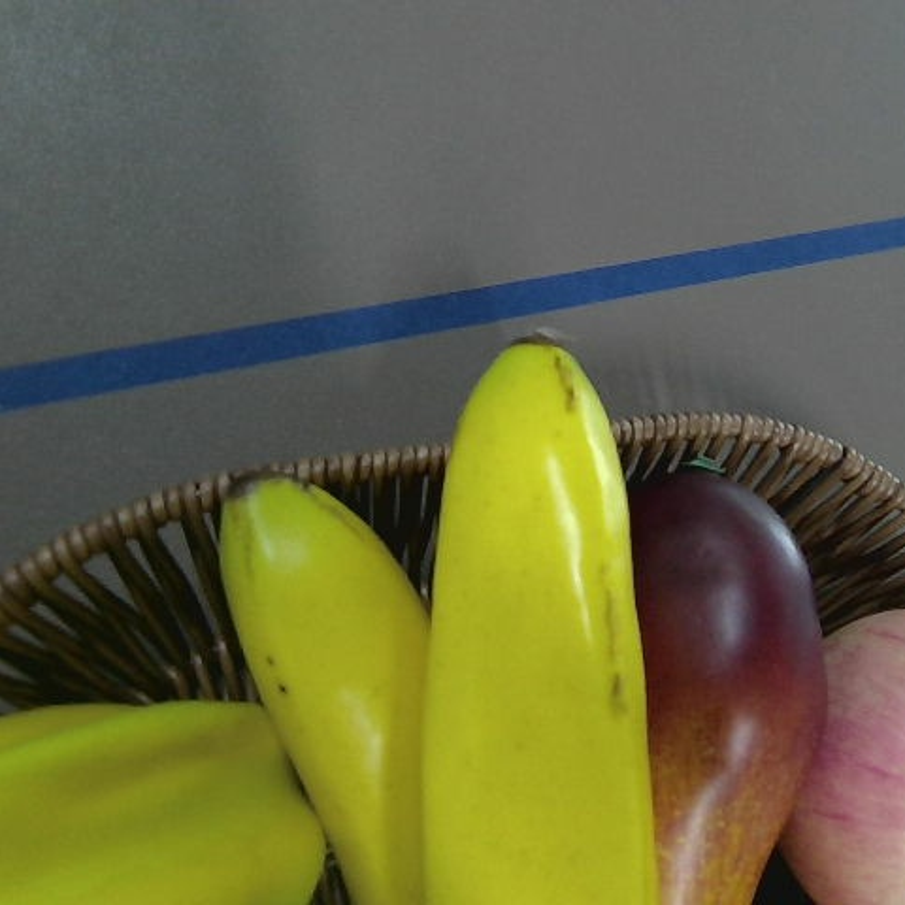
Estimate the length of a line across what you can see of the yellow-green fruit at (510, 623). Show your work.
Real size ≈ 3.7 cm
Endpoints: (432, 623), (636, 623)
Size in pixels = 636 - 432 = 204 px
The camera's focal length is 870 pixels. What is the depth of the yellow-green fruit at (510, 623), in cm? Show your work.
Depth = focal length · real size / size in pixels = 870 · 3.7 / 204 = 15.8 cm
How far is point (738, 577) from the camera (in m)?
0.184
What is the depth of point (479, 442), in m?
0.164
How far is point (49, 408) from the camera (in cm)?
20.8
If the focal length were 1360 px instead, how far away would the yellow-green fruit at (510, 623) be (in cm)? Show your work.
Depth = focal length · real size / size in pixels = 1360 · 3.7 / 204 = 24.7 cm
